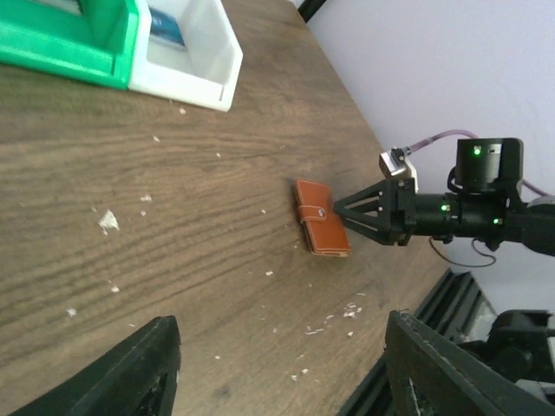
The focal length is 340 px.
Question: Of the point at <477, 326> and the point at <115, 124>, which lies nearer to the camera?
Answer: The point at <115, 124>, it seems.

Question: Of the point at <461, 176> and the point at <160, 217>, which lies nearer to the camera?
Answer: The point at <160, 217>, it seems.

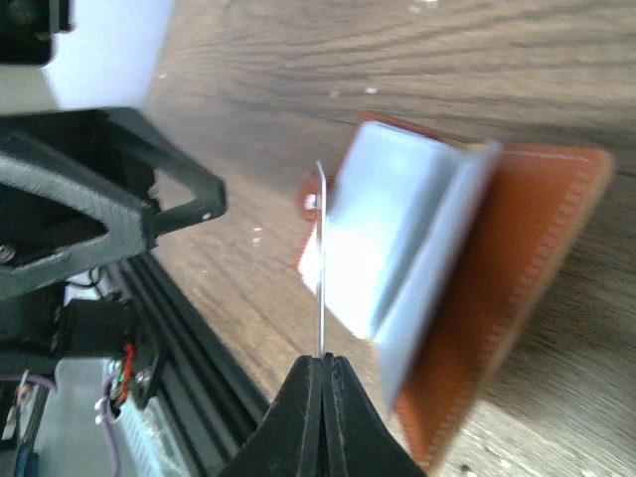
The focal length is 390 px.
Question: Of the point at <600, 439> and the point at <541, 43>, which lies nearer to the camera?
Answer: The point at <600, 439>, it seems.

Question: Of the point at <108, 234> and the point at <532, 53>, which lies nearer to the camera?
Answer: The point at <108, 234>, it seems.

